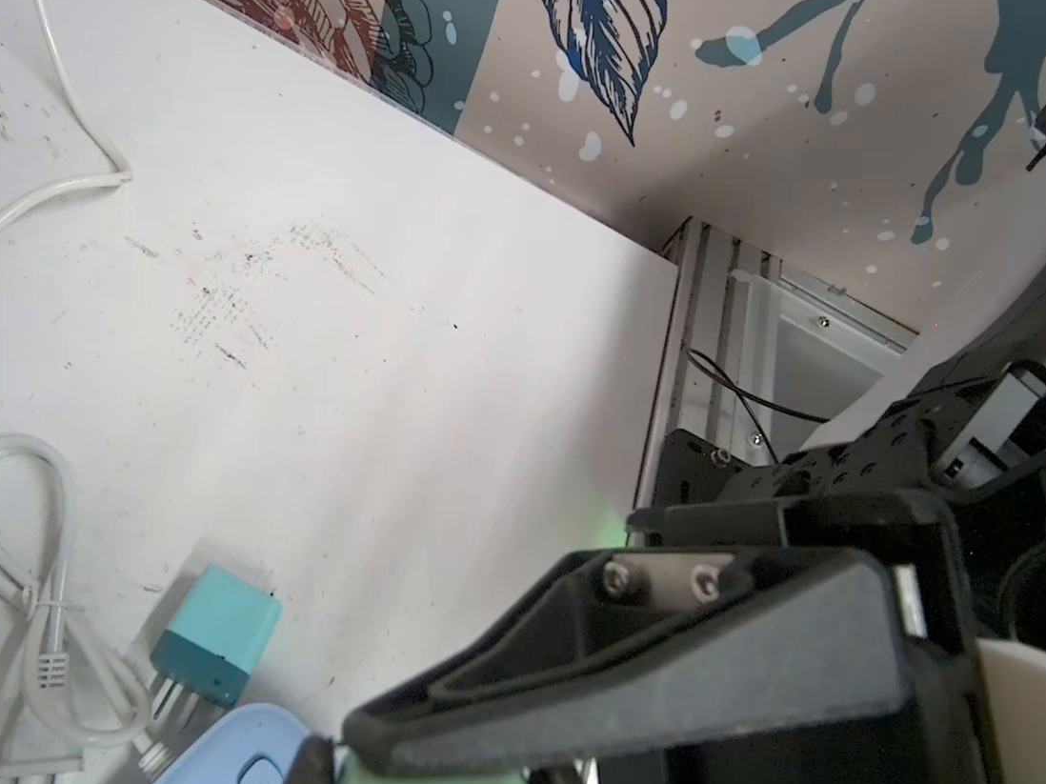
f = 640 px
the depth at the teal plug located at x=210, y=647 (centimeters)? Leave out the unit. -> 27.6
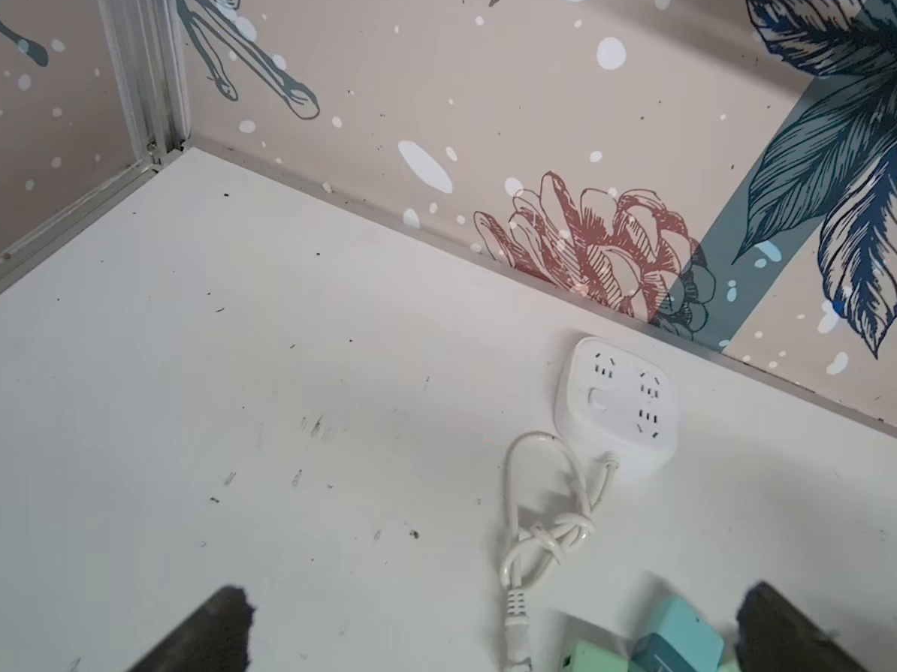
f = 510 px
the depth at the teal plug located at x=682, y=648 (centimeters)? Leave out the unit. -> 31.0
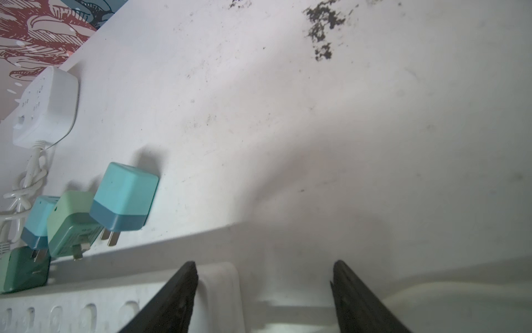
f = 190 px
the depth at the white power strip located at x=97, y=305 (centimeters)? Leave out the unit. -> 12.4
